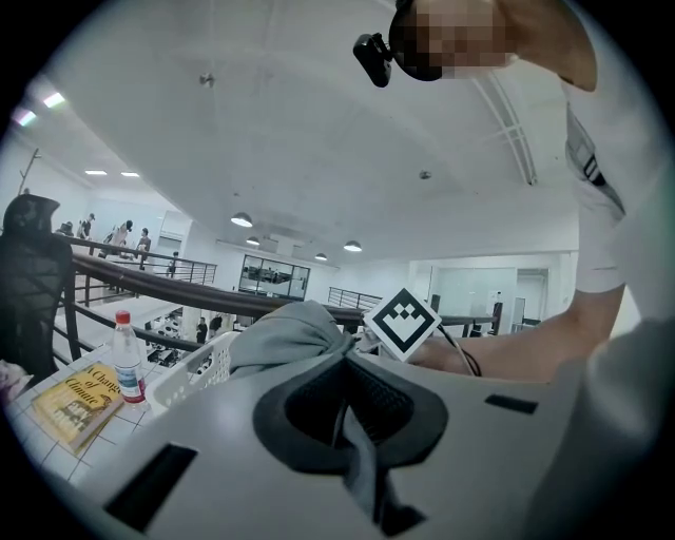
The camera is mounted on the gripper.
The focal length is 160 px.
Distance of the spot at (229, 218) from camera < 2.2 m?
=> no
distance from the spot at (459, 272) to the spot at (353, 134)?
=> ~4.67 m
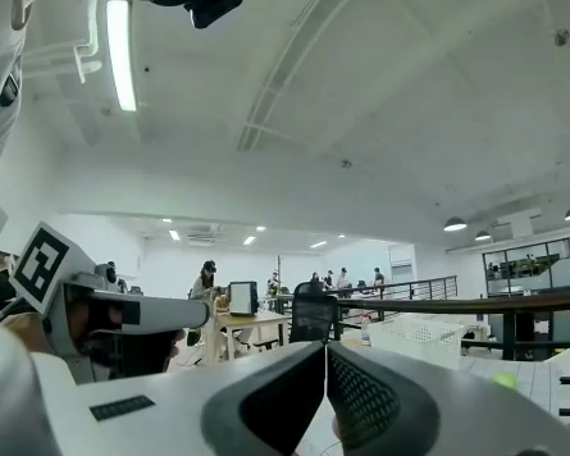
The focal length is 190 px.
Distance of the spot at (251, 318) from camera < 5 m?
=> yes
distance from the spot at (469, 185) to the spot at (446, 122)?
=> ~2.27 m
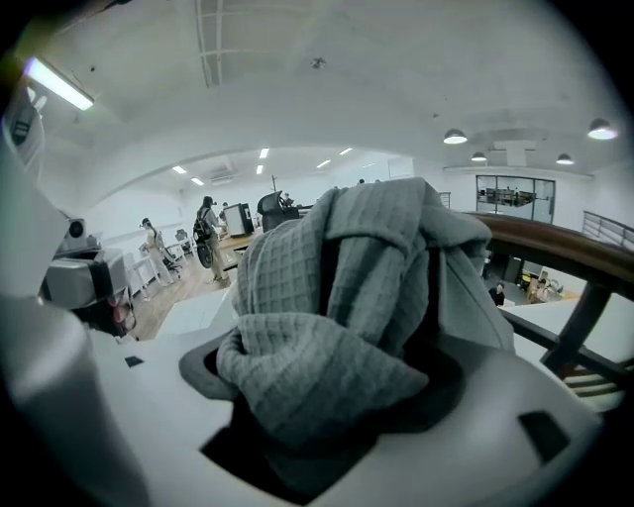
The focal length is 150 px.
Distance of the spot at (328, 127) from camera < 1.6 m?
=> no
distance from the spot at (279, 117) to the spot at (328, 127)?
=> ~0.95 m
